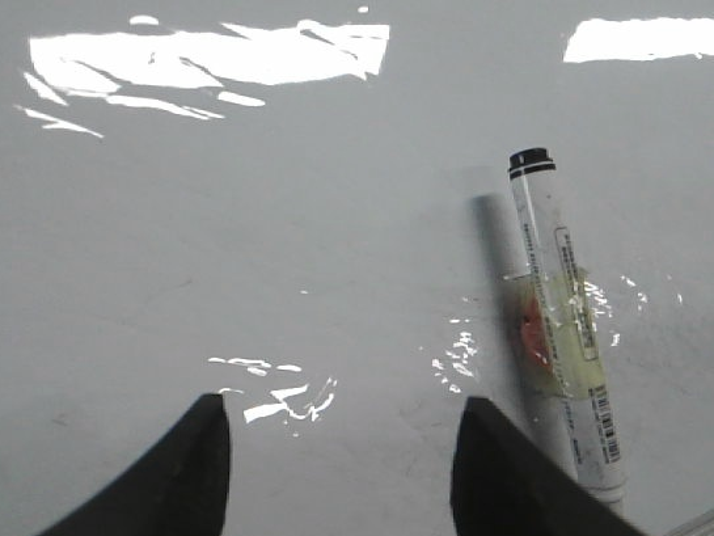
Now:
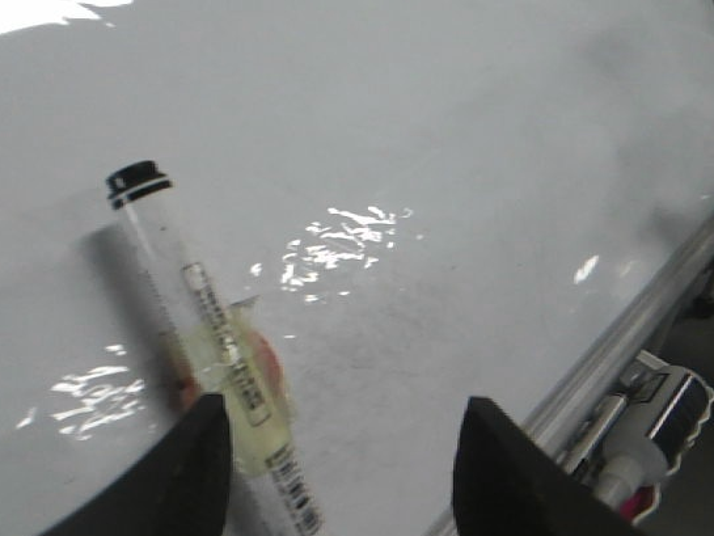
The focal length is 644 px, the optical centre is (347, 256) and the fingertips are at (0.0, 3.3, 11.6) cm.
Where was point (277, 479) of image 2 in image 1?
[595, 408]
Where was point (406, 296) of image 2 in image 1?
[691, 325]
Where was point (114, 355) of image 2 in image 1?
[477, 286]
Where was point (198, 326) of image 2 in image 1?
[557, 273]
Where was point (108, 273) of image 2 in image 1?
[483, 227]
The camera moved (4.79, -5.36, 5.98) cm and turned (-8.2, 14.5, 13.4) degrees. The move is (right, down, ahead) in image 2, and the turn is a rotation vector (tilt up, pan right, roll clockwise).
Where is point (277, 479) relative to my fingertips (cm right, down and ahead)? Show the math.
In image 1: (595, 408)
Lens distortion: small
Without the rotation = (595, 408) rotated by (8.2, -14.5, -13.4) degrees = (435, 269)
Shift in y = 269 − 479 = -210 px
Pixels from centre = 269 − 256 = 13 px
Depth = (focal length × move down − pixels from centre × move ahead) ÷ shift = (644 × (-5.36) − 13 × 5.98) ÷ (-210) = (-3451.84 − 77.74) ÷ (-210) = -3529.58 ÷ (-210) = 16.8 cm
Right of the camera = (x − centre x) × depth ÷ focal length = (277 − 347) × 16.8 ÷ 644 = -1.8 cm
Down from the camera = (y − centre y) × depth ÷ focal length = (479 − 256) × 16.8 ÷ 644 = 5.8 cm
Offset = (right, down, depth) − fingertips = (-1.8, 5.8, 16.8) − (0.0, 3.3, 11.6) = (-1.8, 2.5, 5.2) cm
Between the fingers? no
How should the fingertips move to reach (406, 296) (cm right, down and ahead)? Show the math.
In image 1: (691, 325)
Lens distortion: small
Without the rotation = (691, 325) rotated by (8.2, -14.5, -13.4) degrees = (500, 175)
Shift in y = 175 − 296 = -121 px
Pixels from centre = 175 − 256 = -81 px
Depth = (focal length × move down − pixels from centre × move ahead) ÷ shift = (644 × (-5.36) − (-81) × 5.98) ÷ (-121) = (-3451.84 − (-484.38)) ÷ (-121) = -2967.46 ÷ (-121) = 24.5 cm
Right of the camera = (x − centre x) × depth ÷ focal length = (406 − 347) × 24.5 ÷ 644 = 2.2 cm
Down from the camera = (y − centre y) × depth ÷ focal length = (296 − 256) × 24.5 ÷ 644 = 1.5 cm
Offset = (right, down, depth) − fingertips = (2.2, 1.5, 24.5) − (0.0, 3.3, 11.6) = (2.2, -1.8, 12.9) cm
Between the fingers? no
